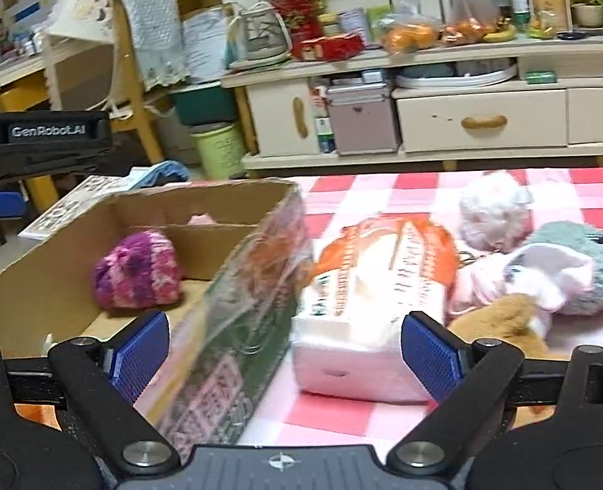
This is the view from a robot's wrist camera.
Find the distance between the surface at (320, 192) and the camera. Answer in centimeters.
~51.8 centimeters
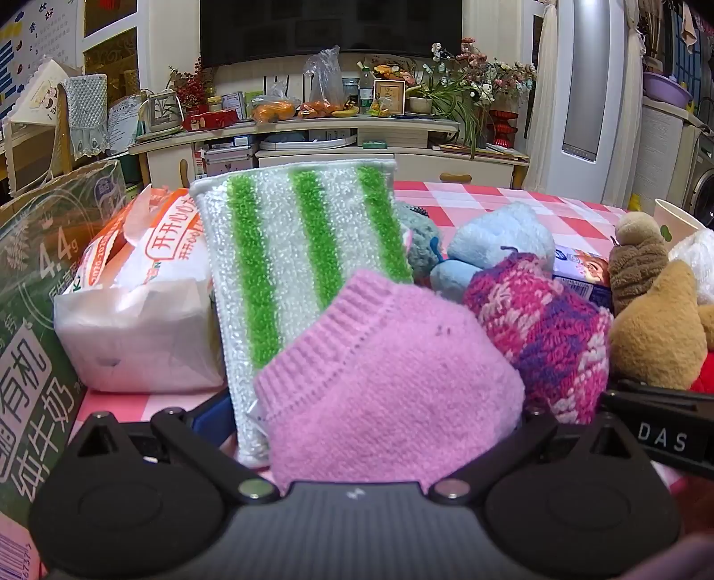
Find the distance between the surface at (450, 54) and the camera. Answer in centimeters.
~106.4 centimeters
